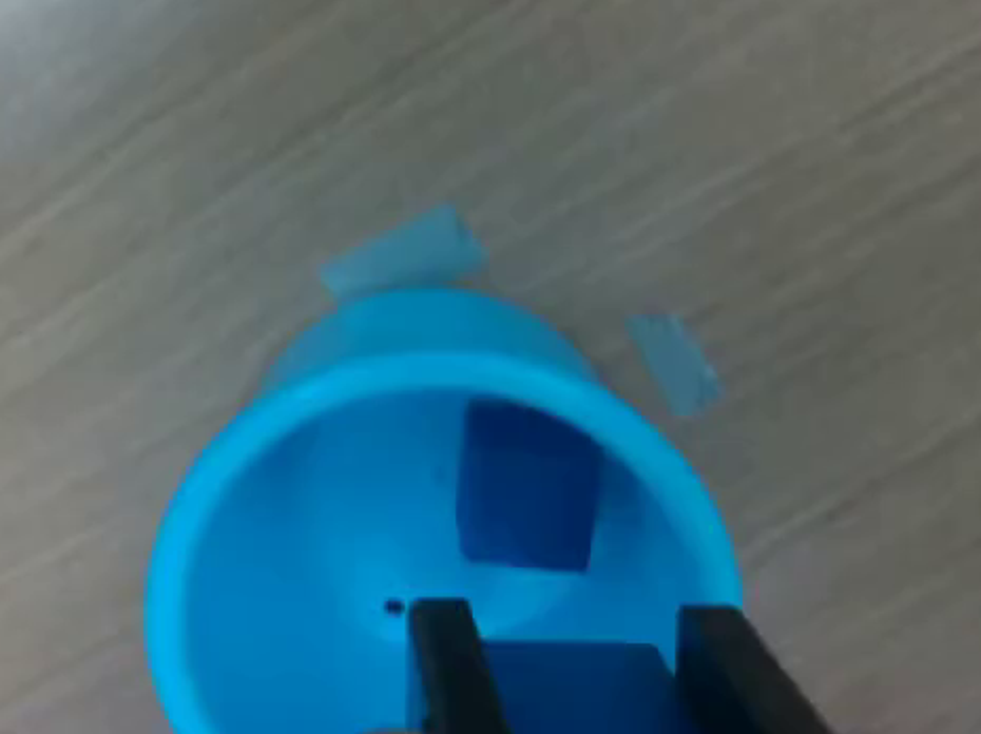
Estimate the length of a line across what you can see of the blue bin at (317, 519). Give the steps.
Actual size: about 8.9 cm
Opposite edges: (153, 562), (669, 445)
Apparent size = sqrt((669 - 153)^2 + (562 - 445)^2) = 529 px
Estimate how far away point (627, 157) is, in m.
0.273
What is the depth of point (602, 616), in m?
0.266
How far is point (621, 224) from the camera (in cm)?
27.6
